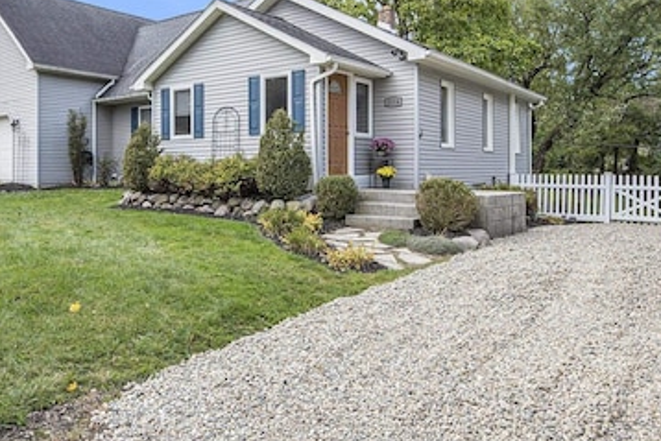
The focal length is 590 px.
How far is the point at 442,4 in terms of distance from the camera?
63.4 ft

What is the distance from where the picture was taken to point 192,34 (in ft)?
40.9

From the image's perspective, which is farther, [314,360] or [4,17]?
[4,17]

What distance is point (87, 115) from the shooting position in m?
16.9

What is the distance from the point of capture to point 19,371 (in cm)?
370

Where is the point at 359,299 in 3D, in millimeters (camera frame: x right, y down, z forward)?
(255, 758, 5923)

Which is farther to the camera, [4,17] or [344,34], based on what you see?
[4,17]

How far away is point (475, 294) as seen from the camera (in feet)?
19.0

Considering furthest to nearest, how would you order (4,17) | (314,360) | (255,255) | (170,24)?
(170,24) > (4,17) > (255,255) > (314,360)

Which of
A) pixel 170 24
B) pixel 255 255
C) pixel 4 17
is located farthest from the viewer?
pixel 170 24

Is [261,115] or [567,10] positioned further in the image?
[567,10]

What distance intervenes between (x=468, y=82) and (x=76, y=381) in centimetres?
1313

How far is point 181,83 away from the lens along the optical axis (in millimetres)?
13053

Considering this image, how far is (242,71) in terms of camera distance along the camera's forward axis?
40.2 feet

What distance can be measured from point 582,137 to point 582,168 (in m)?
4.91

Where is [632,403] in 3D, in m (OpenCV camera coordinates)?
(1.61, 0.97, 3.51)

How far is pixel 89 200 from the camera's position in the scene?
12931 millimetres

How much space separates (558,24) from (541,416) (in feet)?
68.0

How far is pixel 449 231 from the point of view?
9816 millimetres

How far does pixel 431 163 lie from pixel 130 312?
30.5ft

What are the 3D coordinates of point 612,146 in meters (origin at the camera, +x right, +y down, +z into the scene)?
(10.47, -2.88, 23.30)

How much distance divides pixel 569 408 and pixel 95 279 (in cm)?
418

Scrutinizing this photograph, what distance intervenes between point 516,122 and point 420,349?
14.9 m
